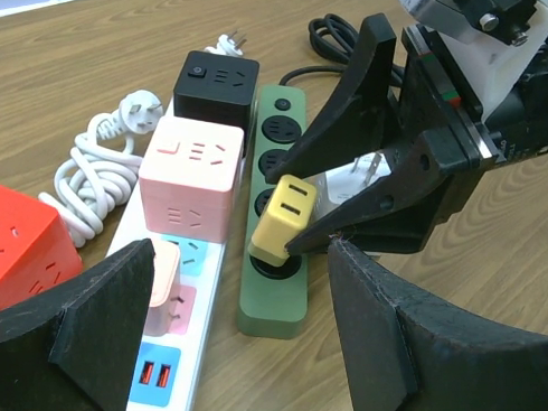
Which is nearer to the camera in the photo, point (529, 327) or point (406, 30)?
point (406, 30)

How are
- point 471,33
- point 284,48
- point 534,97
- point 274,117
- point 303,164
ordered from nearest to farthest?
1. point 471,33
2. point 534,97
3. point 303,164
4. point 274,117
5. point 284,48

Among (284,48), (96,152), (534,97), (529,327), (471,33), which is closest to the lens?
(471,33)

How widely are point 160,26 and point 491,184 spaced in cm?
41.5

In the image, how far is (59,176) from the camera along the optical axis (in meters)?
0.324

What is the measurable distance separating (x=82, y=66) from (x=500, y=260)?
451 mm

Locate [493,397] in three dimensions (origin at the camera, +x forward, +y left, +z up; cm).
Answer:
(5.4, -2.6, -2.3)

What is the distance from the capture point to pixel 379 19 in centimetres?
21.3

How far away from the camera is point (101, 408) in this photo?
0.328ft

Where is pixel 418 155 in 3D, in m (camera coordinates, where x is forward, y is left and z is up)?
(0.191, -0.063, 0.022)

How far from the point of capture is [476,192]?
42.4 centimetres

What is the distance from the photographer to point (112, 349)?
10.8 cm

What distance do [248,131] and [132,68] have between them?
199 mm

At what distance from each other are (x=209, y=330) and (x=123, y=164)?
0.464ft

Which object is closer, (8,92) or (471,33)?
(471,33)

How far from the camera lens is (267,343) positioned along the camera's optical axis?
11.93 inches

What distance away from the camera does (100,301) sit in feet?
0.327

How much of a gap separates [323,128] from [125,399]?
179mm

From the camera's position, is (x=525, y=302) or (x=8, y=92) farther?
(x=8, y=92)

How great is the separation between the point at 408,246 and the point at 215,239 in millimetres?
129

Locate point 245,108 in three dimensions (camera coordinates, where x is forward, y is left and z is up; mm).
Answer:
(322, 21, 72)

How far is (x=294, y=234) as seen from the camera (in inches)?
10.23

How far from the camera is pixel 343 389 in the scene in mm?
292
